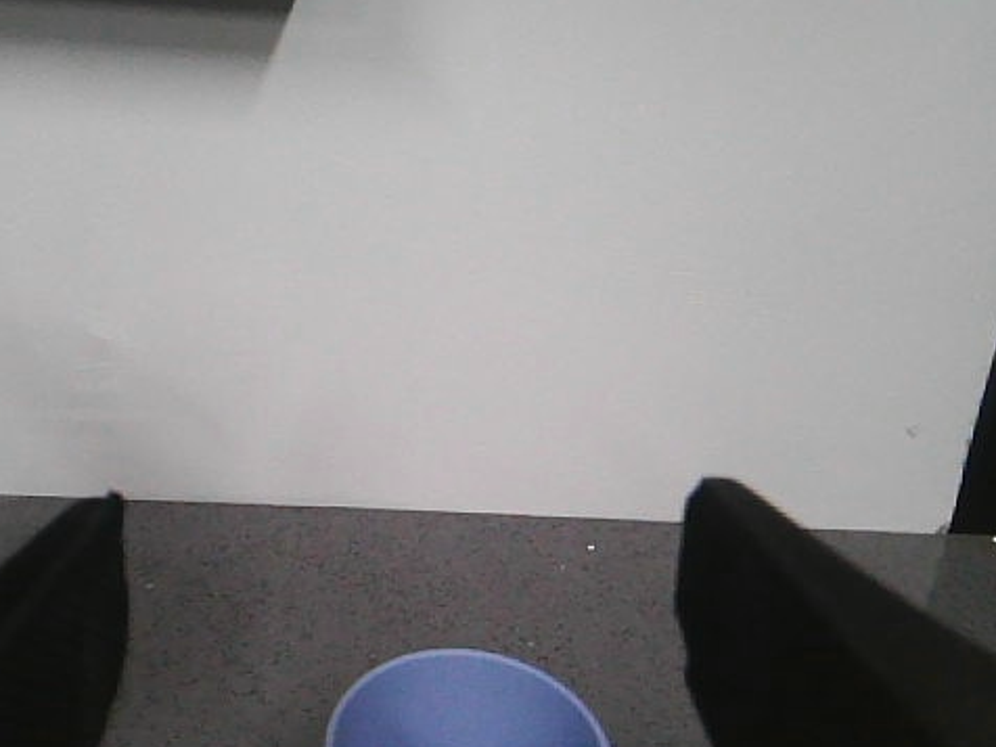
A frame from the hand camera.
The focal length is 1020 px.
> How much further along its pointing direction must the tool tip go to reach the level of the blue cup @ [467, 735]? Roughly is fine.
16 cm
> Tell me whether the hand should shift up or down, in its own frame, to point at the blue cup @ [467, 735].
down
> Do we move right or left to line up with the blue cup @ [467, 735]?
right
